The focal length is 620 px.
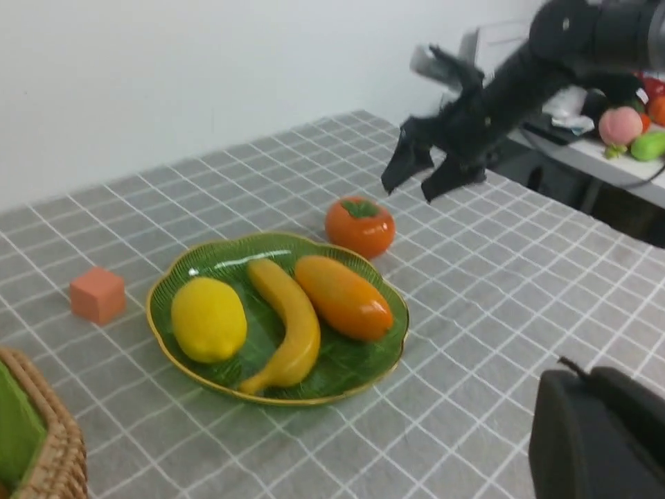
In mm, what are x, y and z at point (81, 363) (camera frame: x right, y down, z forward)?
(-219, 100, 549)

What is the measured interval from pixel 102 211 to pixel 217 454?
37.6cm

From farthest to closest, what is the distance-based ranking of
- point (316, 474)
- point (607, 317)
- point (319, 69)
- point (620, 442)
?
point (319, 69) → point (607, 317) → point (316, 474) → point (620, 442)

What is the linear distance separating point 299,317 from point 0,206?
1.284ft

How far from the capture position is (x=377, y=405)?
21.85 inches

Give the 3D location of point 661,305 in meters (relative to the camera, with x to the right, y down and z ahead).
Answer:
(0.394, 0.067, 0.749)

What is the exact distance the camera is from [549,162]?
49.42 inches

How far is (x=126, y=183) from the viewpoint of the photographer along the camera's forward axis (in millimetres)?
809

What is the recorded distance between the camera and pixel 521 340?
2.159 ft

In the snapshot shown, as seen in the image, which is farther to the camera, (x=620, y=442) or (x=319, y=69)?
(x=319, y=69)

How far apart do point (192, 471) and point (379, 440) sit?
15.3cm

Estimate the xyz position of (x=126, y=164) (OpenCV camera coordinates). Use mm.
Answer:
(-269, -111, 822)

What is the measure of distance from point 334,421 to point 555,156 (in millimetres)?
860

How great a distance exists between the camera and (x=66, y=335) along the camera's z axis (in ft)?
1.89

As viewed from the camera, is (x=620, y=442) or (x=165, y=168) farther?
(x=165, y=168)

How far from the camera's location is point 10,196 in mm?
728

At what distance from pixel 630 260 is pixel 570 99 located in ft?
1.68

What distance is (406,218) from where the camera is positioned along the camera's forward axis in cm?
83.7

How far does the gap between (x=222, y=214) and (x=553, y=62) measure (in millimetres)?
426

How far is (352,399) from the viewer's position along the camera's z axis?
55.5 centimetres

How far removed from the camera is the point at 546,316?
2.292ft

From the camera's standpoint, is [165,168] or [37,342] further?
[165,168]

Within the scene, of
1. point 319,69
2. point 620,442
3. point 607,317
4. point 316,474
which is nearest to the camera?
point 620,442
